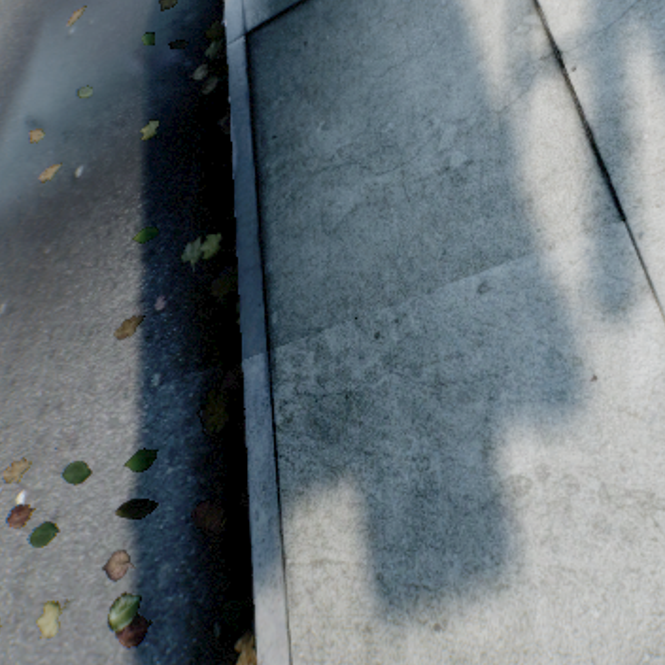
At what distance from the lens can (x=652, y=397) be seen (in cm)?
158

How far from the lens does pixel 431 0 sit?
2.45 meters

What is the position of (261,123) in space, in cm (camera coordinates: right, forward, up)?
(-32, 278, 97)

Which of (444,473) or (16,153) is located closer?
(444,473)

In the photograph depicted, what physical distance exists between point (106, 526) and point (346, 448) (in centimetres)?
135

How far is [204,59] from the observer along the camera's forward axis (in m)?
3.55

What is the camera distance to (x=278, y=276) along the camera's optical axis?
244cm

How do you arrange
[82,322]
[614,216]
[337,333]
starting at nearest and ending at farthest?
[614,216] < [337,333] < [82,322]

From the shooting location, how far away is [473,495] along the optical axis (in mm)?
1770

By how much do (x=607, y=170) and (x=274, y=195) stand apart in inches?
53.4

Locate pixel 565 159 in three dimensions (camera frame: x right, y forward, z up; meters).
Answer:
(0.78, 1.92, 0.58)

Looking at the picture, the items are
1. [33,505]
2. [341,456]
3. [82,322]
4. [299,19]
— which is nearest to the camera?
[341,456]

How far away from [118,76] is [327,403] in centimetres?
301

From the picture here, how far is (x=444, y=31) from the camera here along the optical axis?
2.36m

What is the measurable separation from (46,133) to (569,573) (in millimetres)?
4201

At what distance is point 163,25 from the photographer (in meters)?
3.91

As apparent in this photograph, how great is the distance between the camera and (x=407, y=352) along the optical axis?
79.8 inches

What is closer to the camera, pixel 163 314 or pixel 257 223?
pixel 257 223

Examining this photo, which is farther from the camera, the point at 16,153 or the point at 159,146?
the point at 16,153

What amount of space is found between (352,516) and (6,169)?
3.76 m

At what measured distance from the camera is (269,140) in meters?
2.72

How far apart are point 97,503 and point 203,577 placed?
2.36 ft

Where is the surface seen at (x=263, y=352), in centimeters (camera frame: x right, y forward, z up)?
(-25, 236, -7)
